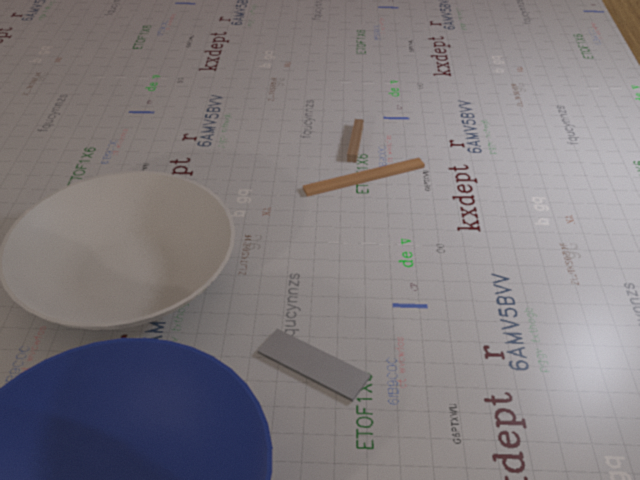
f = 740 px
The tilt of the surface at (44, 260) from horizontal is 36°.
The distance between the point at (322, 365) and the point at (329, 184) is 20.7 centimetres.
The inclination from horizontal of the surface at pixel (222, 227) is 55°.
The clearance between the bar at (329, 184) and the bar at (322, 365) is 16.1 centimetres.
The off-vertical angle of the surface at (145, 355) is 18°.
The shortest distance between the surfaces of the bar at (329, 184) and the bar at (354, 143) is 1.9 centimetres.
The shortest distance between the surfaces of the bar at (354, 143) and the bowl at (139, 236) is 15.2 centimetres.
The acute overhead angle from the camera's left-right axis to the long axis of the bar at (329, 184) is 22°.
